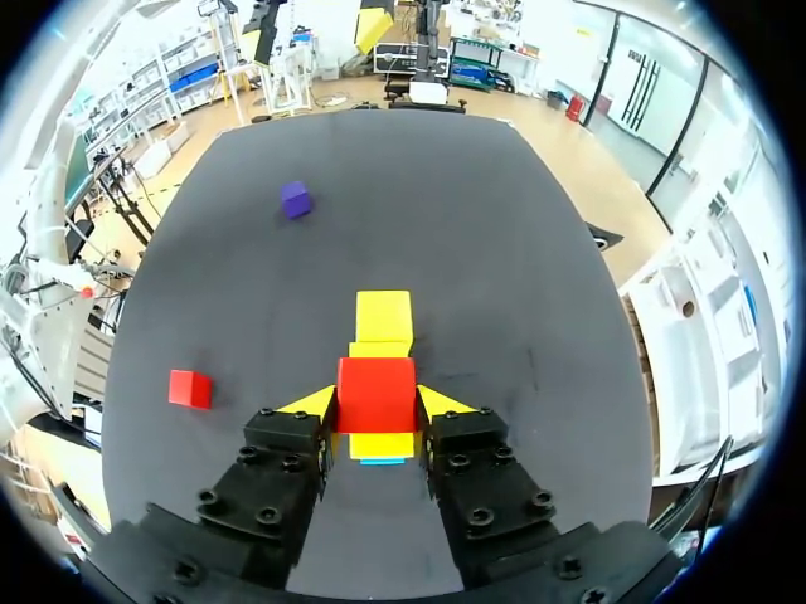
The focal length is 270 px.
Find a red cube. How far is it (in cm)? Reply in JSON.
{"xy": [374, 389], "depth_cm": 10.2}
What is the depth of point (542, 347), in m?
0.226
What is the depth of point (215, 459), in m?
0.165
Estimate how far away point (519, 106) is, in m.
2.541
